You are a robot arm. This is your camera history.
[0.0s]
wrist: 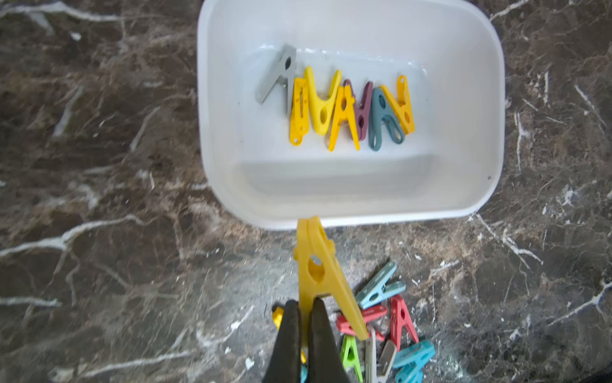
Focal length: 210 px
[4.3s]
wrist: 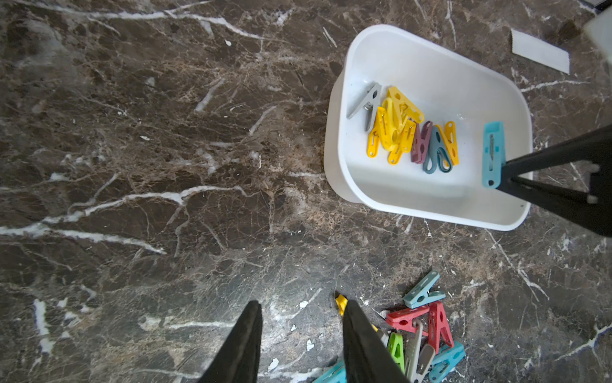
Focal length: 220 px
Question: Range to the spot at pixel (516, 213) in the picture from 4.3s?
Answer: Close to 9.7 inches.

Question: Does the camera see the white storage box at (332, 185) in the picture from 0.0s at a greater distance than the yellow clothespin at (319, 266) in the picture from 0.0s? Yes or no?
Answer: Yes.

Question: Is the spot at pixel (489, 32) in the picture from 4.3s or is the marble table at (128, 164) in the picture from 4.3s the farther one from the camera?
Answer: That's the spot at pixel (489, 32) in the picture from 4.3s.

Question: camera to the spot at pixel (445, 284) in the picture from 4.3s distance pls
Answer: Maybe 11.3 inches.

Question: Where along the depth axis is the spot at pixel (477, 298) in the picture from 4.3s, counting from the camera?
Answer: Its depth is about 11.9 inches.

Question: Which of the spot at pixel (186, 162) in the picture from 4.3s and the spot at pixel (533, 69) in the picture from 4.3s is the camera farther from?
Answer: I think the spot at pixel (533, 69) in the picture from 4.3s.

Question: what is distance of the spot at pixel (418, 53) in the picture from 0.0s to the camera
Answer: Around 8.6 inches.

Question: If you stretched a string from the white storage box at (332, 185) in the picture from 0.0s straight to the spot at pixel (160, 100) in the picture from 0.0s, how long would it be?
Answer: approx 6.7 inches

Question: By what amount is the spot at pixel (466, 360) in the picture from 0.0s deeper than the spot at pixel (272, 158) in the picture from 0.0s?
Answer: That's about 2.6 inches.

